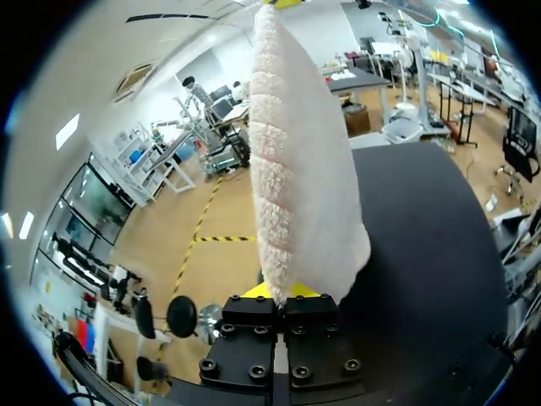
<question>Tell me how much more distant point (368, 104) is than point (171, 255).
(1) 0.7 feet
(2) 0.4 feet
(3) 1.5 feet</question>
<answer>(3) 1.5 feet</answer>
<question>Can you tell how far point (206, 223) is from the camera?
(1) 14.3 feet
(2) 4.3 feet
(3) 9.6 feet
(4) 6.4 feet</question>
<answer>(4) 6.4 feet</answer>
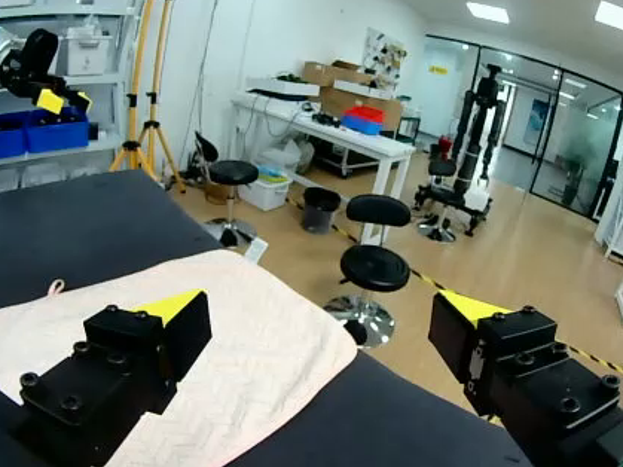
<question>Tell me how much more distant point (388, 252) is than the towel @ (265, 350).
(1) 15.3 feet
(2) 7.2 feet
(3) 3.4 feet</question>
<answer>(3) 3.4 feet</answer>
<question>Can you tell how far point (192, 146) is from the camera?
(1) 5.2 feet
(2) 3.3 feet
(3) 12.8 feet
(4) 8.1 feet</question>
<answer>(4) 8.1 feet</answer>
